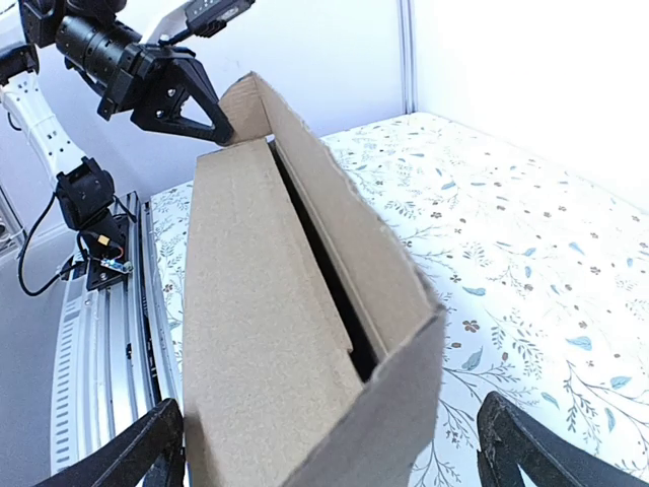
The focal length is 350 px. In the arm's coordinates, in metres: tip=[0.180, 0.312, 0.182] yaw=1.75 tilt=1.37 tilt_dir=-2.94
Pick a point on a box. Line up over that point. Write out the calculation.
Box: at (282, 413)
Where the gripper would land: (329, 419)
Gap right in the image ≈ -0.013 m
Gap up in the image ≈ 0.000 m
Image right, in the arm's axes = (cos(yaw), sin(yaw)) = (cos(1.75), sin(1.75)) = (-0.178, 0.984)
Image up, in the arm's axes = (-sin(yaw), cos(yaw)) = (-0.984, -0.178)
Move = gap right × image right + gap up × image up = -0.013 × (-0.178, 0.984) + 0.000 × (-0.984, -0.178) = (0.002, -0.013) m
Goal = tip + move = (0.180, 0.312) + (0.002, -0.013) = (0.182, 0.299) m
Distance to move = √(0.002² + (-0.013)²) = 0.013 m
Lined up to begin with (within 0.02 m)? 0.013 < 0.02, so yes
